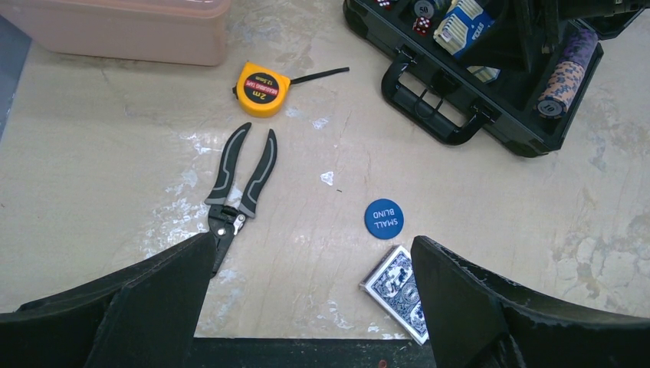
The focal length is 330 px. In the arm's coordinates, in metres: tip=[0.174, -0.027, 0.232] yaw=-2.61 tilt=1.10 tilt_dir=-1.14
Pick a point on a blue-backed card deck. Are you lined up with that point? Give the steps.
Blue-backed card deck: at (389, 283)
Going straight down, the gripper lands at: (279, 258)
Offset right in the picture ≈ 0.121 m
Offset up in the picture ≈ -0.027 m
Picture right, in the arm's axes = (cos(yaw), sin(yaw)) = (cos(-2.61), sin(-2.61)) = (-0.862, -0.507)
Picture up, in the arm's axes = (-sin(yaw), cos(yaw)) = (0.507, -0.862)
Move = offset right * picture right + offset up * picture up = 0.121 * (-0.862, -0.507) + (-0.027) * (0.507, -0.862) = (-0.118, -0.038) m
Goal = tip + move = (0.174, -0.027) + (-0.118, -0.038) = (0.056, -0.065) m
Length of the move = sqrt((-0.118)^2 + (-0.038)^2) = 0.124 m
Lined up (within 0.02 m)? 0.124 >= 0.02, so no
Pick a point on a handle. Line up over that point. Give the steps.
Handle: at (267, 161)
Going straight down, the gripper lands at: (279, 258)
Offset right in the picture ≈ -0.019 m
Offset up in the picture ≈ 0.105 m
Picture right, in the arm's axes = (cos(yaw), sin(yaw)) = (cos(-2.61), sin(-2.61)) = (-0.862, -0.507)
Picture up, in the arm's axes = (-sin(yaw), cos(yaw)) = (0.507, -0.862)
Move = offset right * picture right + offset up * picture up = -0.019 * (-0.862, -0.507) + 0.105 * (0.507, -0.862) = (0.070, -0.081) m
Goal = tip + move = (0.174, -0.027) + (0.070, -0.081) = (0.244, -0.108) m
Length of the move = sqrt(0.070^2 + (-0.081)^2) = 0.107 m
Lined up before the move (within 0.02 m)? 0.107 >= 0.02, so no
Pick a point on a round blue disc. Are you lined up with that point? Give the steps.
Round blue disc: at (385, 216)
Going straight down, the gripper lands at: (279, 258)
Offset right in the picture ≈ 0.124 m
Offset up in the picture ≈ 0.050 m
Picture right, in the arm's axes = (cos(yaw), sin(yaw)) = (cos(-2.61), sin(-2.61)) = (-0.862, -0.507)
Picture up, in the arm's axes = (-sin(yaw), cos(yaw)) = (0.507, -0.862)
Move = offset right * picture right + offset up * picture up = 0.124 * (-0.862, -0.507) + 0.050 * (0.507, -0.862) = (-0.082, -0.106) m
Goal = tip + move = (0.174, -0.027) + (-0.082, -0.106) = (0.092, -0.133) m
Length of the move = sqrt((-0.082)^2 + (-0.106)^2) = 0.134 m
Lined up (within 0.02 m)? 0.134 >= 0.02, so no
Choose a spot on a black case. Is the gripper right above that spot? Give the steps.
Black case: at (495, 103)
Going straight down, the gripper lands at: (279, 258)
Offset right in the picture ≈ 0.253 m
Offset up in the picture ≈ 0.186 m
Picture right, in the arm's axes = (cos(yaw), sin(yaw)) = (cos(-2.61), sin(-2.61)) = (-0.862, -0.507)
Picture up, in the arm's axes = (-sin(yaw), cos(yaw)) = (0.507, -0.862)
Move = offset right * picture right + offset up * picture up = 0.253 * (-0.862, -0.507) + 0.186 * (0.507, -0.862) = (-0.124, -0.289) m
Goal = tip + move = (0.174, -0.027) + (-0.124, -0.289) = (0.050, -0.316) m
Length of the move = sqrt((-0.124)^2 + (-0.289)^2) = 0.314 m
Lined up (within 0.02 m)? 0.314 >= 0.02, so no
